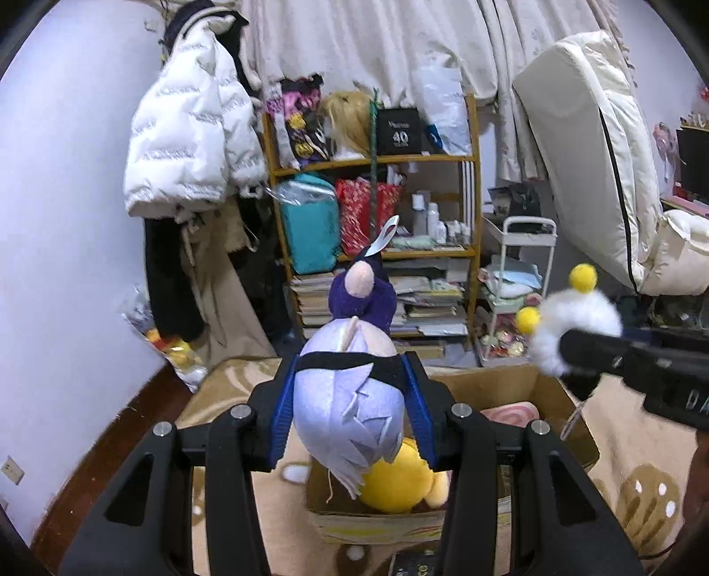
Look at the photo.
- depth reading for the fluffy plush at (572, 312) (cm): 10
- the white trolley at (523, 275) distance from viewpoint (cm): 80
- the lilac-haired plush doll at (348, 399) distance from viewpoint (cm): 8
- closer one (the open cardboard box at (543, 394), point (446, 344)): open cardboard box at (543, 394)
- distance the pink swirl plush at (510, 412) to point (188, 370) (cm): 109
